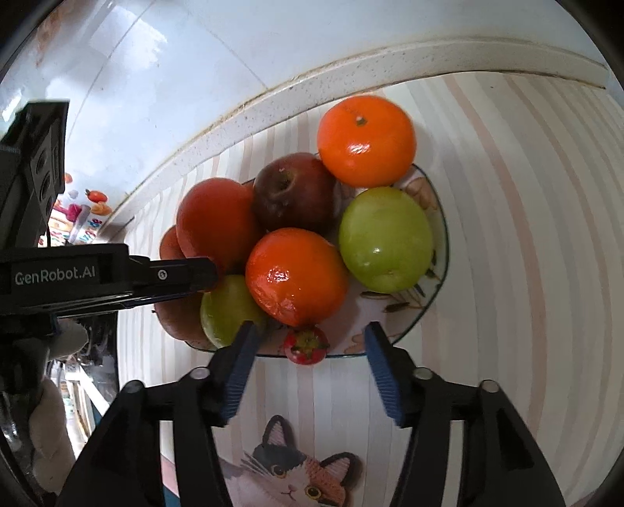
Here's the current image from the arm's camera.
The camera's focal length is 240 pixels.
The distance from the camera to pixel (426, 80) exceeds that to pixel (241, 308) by 2.8cm.
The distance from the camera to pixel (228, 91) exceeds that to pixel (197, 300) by 4.1cm.
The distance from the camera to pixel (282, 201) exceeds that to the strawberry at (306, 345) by 2.4cm.
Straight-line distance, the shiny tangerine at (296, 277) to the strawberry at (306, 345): 3.7cm.
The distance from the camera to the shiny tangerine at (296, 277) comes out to 12.8cm.
